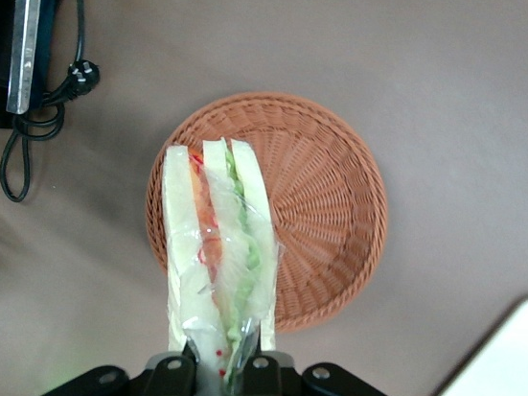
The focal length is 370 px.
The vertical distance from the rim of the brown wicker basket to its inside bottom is 4.2 centimeters.
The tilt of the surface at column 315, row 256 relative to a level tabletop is 2°.
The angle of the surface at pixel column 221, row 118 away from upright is 32°.
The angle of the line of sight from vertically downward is 12°.
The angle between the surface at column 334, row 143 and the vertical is 30°.
